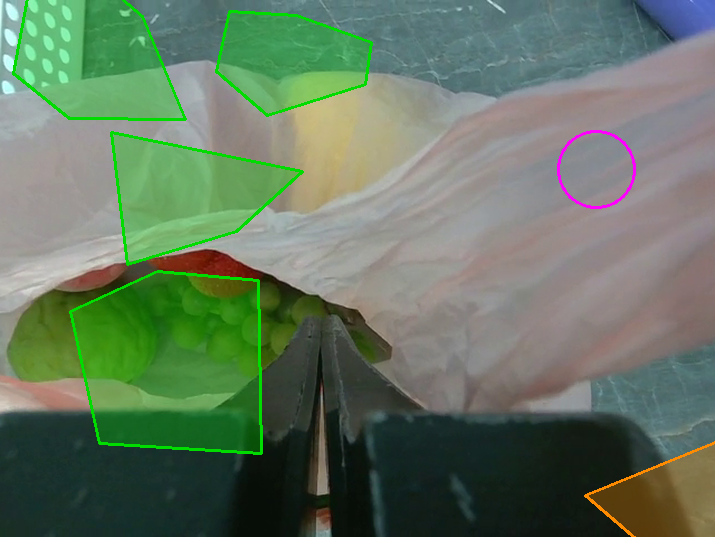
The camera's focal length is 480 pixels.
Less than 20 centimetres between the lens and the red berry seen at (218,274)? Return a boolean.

False

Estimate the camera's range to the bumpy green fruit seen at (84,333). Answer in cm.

22.8

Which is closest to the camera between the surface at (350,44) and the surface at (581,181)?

surface at (581,181)

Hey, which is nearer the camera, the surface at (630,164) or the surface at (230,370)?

surface at (630,164)

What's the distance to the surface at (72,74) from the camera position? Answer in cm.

30.7

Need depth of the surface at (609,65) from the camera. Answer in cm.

29.9

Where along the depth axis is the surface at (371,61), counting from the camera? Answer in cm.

30.9

